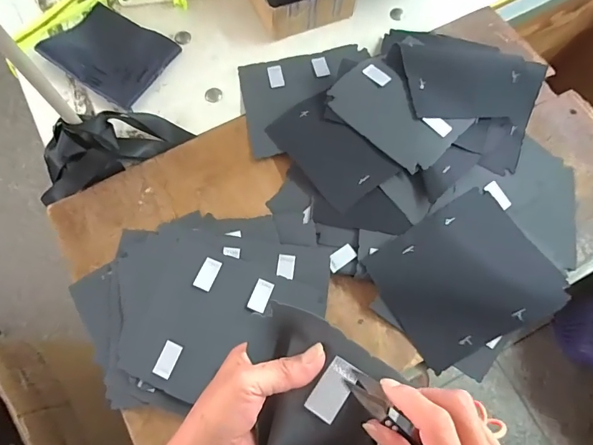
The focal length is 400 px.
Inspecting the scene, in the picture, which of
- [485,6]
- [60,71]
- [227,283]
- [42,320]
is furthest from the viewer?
[42,320]

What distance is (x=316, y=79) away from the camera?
23.43 inches

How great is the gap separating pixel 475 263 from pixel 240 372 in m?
0.346

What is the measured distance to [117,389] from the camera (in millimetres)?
460

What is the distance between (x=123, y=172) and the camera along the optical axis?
54.6 cm

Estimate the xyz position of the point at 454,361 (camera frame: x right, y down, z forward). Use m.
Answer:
(0.190, 0.167, 0.484)

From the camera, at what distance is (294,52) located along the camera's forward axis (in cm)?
61.7

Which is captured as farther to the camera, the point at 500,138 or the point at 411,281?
the point at 500,138

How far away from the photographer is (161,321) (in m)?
0.464

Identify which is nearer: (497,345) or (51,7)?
(497,345)

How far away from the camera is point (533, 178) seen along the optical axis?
55.2cm

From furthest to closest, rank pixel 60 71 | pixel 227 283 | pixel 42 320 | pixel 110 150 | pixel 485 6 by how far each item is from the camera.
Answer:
pixel 42 320 > pixel 485 6 > pixel 60 71 > pixel 110 150 > pixel 227 283

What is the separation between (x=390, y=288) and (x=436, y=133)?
0.211 meters

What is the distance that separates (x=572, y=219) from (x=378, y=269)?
0.941ft

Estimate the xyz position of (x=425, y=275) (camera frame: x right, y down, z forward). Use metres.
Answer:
(0.154, 0.064, 0.480)

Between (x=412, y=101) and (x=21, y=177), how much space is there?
4.639ft

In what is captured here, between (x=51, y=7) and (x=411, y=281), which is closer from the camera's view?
(x=411, y=281)

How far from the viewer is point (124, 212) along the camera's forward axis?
529mm

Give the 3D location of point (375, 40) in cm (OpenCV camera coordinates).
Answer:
(12.4, -28.4, 62.6)

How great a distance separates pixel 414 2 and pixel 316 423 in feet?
2.169

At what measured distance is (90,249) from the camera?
0.512 meters

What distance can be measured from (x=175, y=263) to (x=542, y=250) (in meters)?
0.450

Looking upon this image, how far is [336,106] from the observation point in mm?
543
